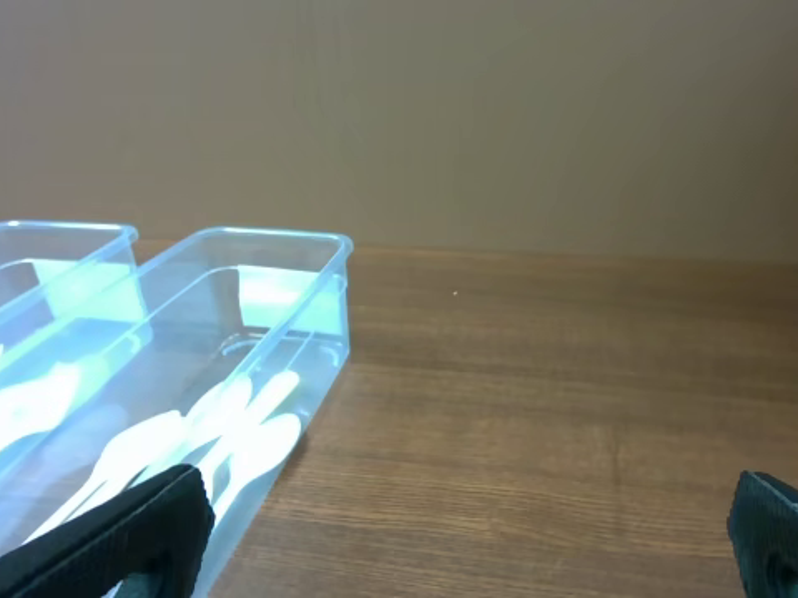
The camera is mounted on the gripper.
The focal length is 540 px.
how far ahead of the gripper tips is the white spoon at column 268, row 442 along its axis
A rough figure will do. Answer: In the pointing direction, the distance still to close between the jaws and the white spoon at column 268, row 442 is 21 cm.
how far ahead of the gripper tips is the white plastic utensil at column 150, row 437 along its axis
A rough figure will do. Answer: In the pointing direction, the distance still to close between the jaws and the white plastic utensil at column 150, row 437 is 21 cm.
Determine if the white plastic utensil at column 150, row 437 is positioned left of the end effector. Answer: yes
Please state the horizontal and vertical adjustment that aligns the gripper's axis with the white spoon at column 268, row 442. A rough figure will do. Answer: Aligning the claw with the white spoon at column 268, row 442 in the gripper frame takes 13 cm to the left and 16 cm down.
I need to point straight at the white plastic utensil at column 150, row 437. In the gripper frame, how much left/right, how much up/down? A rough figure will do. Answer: The in-plane displacement from the gripper axis to the white plastic utensil at column 150, row 437 amounts to 21 cm to the left and 16 cm down.
